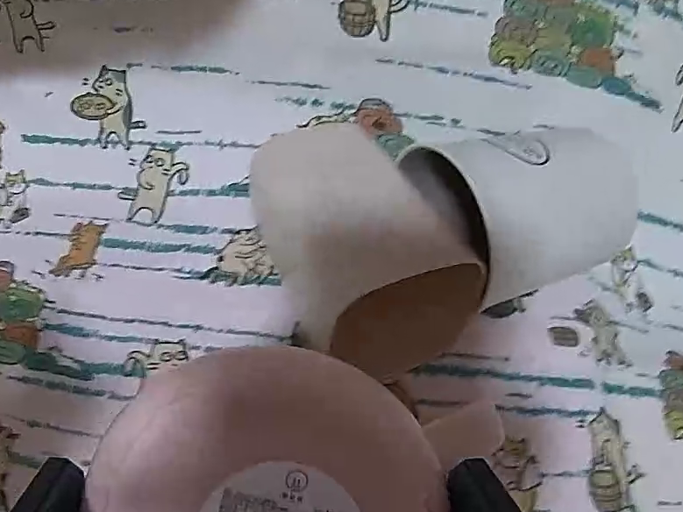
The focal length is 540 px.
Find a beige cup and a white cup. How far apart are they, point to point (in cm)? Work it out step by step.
Beige cup: at (380, 278), depth ≈ 18.3 cm
White cup: at (546, 202), depth ≈ 20.3 cm
Offset in the image plane ≈ 8.7 cm
Depth offset = 20.3 - 18.3 = 2.0 cm
Total distance = √(offset in the image plane² + depth offset²) = √(8.7² + 2.0²) = 8.9 cm
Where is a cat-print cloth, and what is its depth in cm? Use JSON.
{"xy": [69, 120], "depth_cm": 30.1}
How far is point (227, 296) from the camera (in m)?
0.27
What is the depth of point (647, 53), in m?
0.21
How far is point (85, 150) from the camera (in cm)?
31.2
